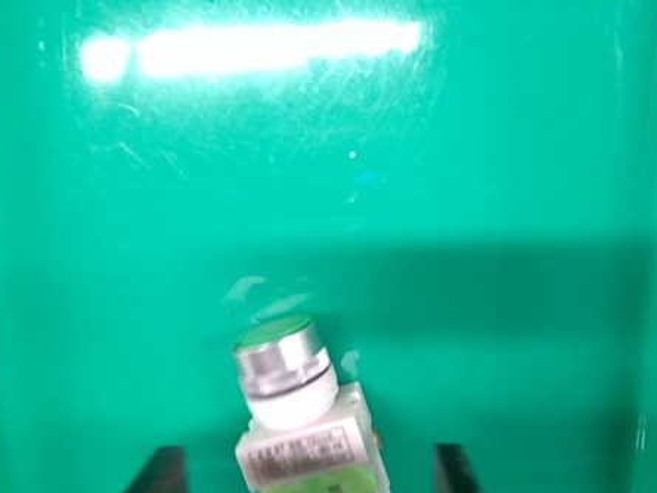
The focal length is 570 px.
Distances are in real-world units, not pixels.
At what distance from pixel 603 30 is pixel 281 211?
0.351 feet

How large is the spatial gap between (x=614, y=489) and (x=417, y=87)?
0.472ft

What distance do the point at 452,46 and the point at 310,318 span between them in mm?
90

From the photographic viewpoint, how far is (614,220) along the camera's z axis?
16.9 centimetres

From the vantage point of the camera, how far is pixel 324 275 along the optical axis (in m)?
0.18

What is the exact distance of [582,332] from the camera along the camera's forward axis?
17.5 cm

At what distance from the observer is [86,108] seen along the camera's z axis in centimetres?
17.9

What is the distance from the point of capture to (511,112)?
16.8 centimetres

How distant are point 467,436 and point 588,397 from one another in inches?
1.59

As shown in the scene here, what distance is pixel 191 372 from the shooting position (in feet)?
0.62

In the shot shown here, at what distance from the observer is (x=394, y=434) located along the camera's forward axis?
7.32 inches

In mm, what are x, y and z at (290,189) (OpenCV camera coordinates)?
(-12, -17, 178)

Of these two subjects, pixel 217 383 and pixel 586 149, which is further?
pixel 217 383

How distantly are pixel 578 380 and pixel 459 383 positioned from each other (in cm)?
3.7

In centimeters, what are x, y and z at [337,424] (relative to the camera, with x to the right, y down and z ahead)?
(0.2, 4.9, 15.6)

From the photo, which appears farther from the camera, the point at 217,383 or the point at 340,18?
the point at 217,383

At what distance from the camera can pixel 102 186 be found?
0.18m

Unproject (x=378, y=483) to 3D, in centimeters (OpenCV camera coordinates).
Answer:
(1.4, 6.8, 16.0)

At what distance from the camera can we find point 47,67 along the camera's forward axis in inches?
7.04

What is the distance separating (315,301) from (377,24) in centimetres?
8.5
